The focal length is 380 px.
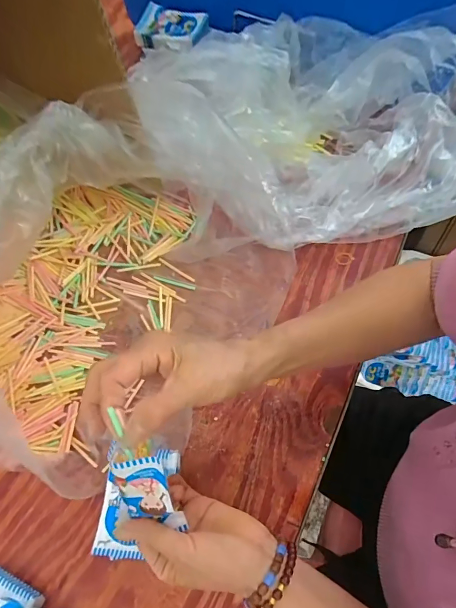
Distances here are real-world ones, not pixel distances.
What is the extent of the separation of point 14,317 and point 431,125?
58.4 centimetres

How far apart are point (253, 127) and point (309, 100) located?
0.356 ft

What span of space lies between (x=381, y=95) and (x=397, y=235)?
0.694 feet

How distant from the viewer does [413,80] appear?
0.576 meters

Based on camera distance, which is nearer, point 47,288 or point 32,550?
point 32,550

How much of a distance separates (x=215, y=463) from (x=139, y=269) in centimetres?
29.1

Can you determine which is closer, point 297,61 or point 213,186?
point 213,186

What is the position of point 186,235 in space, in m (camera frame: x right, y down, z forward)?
(-0.057, -0.087, 0.573)

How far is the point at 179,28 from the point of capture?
741 mm

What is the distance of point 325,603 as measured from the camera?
0.827ft

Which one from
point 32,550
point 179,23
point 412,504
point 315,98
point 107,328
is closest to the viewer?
point 412,504

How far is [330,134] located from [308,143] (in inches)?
1.63

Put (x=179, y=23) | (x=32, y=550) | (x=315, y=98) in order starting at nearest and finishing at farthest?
(x=32, y=550)
(x=315, y=98)
(x=179, y=23)

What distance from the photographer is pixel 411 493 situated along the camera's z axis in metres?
0.307

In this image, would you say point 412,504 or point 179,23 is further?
point 179,23

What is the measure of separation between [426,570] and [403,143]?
472mm

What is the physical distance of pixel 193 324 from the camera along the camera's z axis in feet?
1.653

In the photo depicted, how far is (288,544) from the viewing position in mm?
286

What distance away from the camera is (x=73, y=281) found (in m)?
0.549

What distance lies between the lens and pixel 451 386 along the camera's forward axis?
78.5 cm

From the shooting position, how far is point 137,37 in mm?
742

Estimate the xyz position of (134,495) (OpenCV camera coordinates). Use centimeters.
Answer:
(-7.0, 14.5, 26.3)

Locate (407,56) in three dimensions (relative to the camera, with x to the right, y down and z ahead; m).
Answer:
(0.232, -0.304, 0.556)
